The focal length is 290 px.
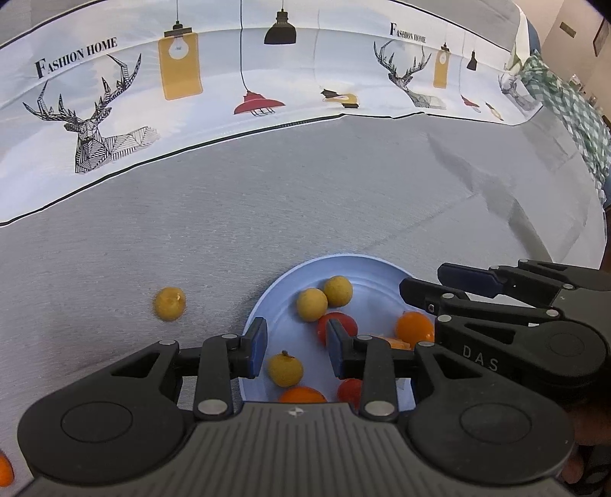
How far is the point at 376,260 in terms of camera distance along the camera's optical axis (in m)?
0.261

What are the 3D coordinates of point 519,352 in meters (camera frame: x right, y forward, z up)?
(0.086, 0.082, -0.038)

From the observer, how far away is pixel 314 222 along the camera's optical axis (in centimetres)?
30.2

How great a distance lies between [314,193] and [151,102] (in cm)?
28.8

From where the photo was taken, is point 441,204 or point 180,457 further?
point 441,204

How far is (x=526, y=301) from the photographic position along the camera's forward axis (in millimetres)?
143

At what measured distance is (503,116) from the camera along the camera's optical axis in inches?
26.17

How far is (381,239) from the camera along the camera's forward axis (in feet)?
1.017

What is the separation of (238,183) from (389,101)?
370mm

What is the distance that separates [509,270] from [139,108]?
47.8cm

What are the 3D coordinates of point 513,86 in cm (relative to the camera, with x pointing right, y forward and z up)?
(80.0, 68.6, 63.3)

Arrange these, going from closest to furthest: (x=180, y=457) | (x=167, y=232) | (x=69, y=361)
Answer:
(x=180, y=457) < (x=69, y=361) < (x=167, y=232)

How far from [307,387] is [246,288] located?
0.343ft

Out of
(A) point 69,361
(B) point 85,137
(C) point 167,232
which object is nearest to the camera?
(A) point 69,361

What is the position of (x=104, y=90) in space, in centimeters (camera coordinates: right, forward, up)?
(-28.8, 29.4, 24.7)

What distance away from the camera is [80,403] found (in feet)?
0.161

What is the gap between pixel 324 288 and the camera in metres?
0.248

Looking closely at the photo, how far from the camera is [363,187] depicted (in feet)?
1.121

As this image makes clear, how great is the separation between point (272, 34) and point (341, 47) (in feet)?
0.471

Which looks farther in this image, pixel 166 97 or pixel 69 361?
pixel 166 97

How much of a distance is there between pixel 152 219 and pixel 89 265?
8.3cm

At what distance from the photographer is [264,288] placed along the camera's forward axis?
0.844 ft

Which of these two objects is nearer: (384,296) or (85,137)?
(384,296)
